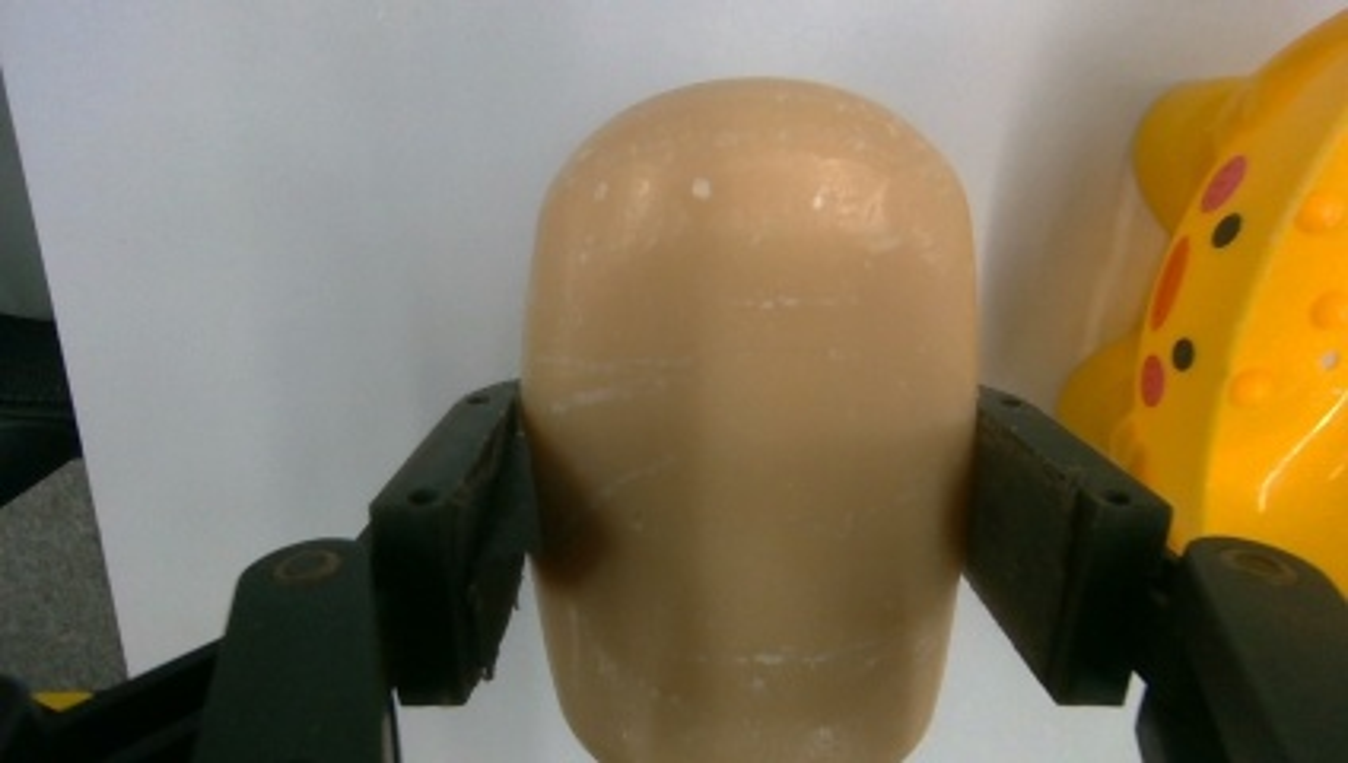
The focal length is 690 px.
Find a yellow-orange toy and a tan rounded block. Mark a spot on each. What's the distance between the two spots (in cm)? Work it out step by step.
Yellow-orange toy: pixel (1209, 398), depth ≈ 11.8 cm
Tan rounded block: pixel (751, 389), depth ≈ 7.6 cm
Gap in the image plane ≈ 8.4 cm
Depth gap = 11.8 − 7.6 = 4.2 cm
Distance = √(gap in the image plane² + depth gap²) = √(8.4² + 4.2²) = 9.4 cm
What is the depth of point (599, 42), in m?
0.149
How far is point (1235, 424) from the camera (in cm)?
14.8
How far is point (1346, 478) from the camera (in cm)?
15.1
